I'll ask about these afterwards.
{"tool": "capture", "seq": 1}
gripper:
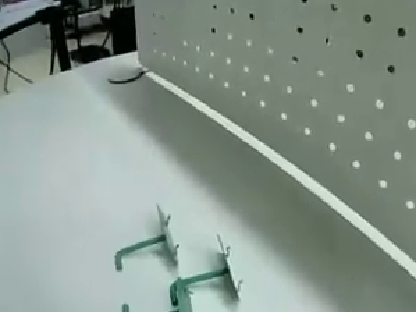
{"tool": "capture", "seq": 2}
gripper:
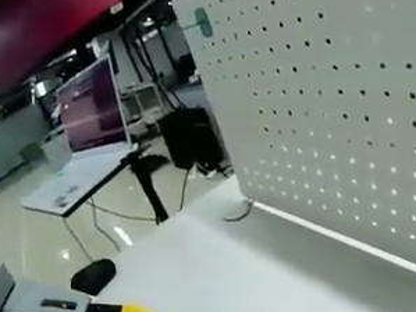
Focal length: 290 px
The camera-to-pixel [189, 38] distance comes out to 16.6 inches.
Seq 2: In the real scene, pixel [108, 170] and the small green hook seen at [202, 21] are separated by 16.4 inches, point to point.
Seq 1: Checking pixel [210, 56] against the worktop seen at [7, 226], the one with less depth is the worktop seen at [7, 226].
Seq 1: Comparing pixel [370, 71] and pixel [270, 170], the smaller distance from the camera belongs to pixel [370, 71].
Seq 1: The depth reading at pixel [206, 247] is 7.8 inches.
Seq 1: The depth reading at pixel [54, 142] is 11.7 inches.
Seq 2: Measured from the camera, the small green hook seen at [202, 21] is 14.8 inches away.
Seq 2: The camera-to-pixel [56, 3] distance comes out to 21.0 inches.
